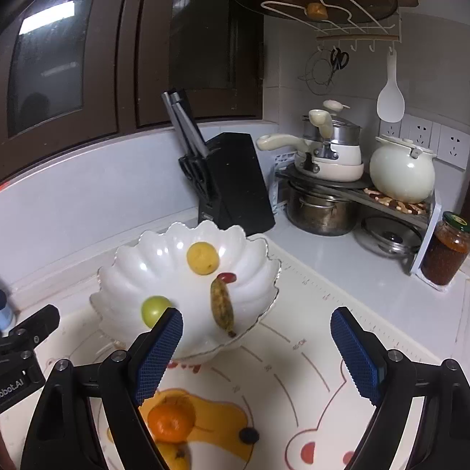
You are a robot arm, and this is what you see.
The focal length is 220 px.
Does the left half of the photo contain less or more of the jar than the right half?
less
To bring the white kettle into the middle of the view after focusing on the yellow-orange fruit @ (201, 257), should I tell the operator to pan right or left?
right
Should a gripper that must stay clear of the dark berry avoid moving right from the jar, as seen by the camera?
no
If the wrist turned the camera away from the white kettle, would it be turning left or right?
left
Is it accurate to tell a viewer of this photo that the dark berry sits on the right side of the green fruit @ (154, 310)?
yes
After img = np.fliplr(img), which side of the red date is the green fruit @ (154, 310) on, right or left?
right
